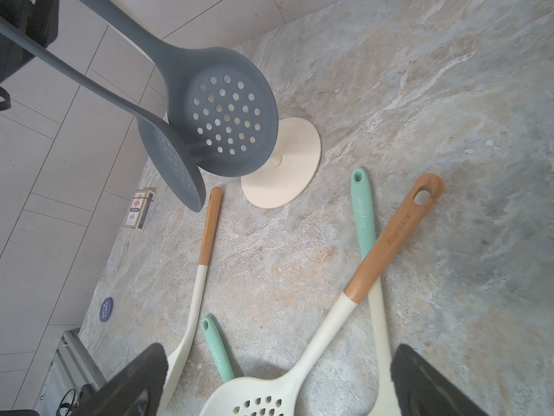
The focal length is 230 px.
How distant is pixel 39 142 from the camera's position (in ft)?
1.780

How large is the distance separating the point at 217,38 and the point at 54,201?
21.10 inches

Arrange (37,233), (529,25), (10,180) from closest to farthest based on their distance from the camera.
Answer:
1. (529,25)
2. (10,180)
3. (37,233)

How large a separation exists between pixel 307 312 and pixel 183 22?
0.647m

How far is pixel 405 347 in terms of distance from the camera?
86 mm

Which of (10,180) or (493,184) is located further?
(10,180)

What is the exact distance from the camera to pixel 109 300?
0.517 m

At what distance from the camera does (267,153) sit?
24.2 centimetres

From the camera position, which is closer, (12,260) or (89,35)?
(12,260)

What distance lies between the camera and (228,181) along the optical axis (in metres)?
0.424

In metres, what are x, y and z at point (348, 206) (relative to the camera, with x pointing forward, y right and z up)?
(0.282, 0.086, 0.001)

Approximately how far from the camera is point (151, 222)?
1.741 ft

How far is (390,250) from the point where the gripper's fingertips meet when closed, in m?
0.157

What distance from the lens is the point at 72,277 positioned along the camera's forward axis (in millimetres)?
605

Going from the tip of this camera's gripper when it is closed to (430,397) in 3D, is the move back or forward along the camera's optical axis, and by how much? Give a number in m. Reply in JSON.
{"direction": "back", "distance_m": 0.025}

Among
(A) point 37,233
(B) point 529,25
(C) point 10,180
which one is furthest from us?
(A) point 37,233

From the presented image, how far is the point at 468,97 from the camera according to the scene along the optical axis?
0.248 metres

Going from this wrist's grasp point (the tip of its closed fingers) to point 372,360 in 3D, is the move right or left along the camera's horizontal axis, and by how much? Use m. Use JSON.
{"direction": "right", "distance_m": 0.091}

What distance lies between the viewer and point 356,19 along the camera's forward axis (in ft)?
1.234

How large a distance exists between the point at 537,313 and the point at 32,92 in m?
0.872

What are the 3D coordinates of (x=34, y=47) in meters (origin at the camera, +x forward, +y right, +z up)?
(0.165, -0.165, 0.102)

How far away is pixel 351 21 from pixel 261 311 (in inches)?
16.91

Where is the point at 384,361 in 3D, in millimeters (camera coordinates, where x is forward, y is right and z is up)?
(203, 97, -128)

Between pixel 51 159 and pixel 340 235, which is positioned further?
pixel 51 159

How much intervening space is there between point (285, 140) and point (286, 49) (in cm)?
19.6

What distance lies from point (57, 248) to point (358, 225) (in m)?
0.721

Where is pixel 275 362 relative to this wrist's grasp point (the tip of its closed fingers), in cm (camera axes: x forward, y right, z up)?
(17.8, -0.3, -11.6)
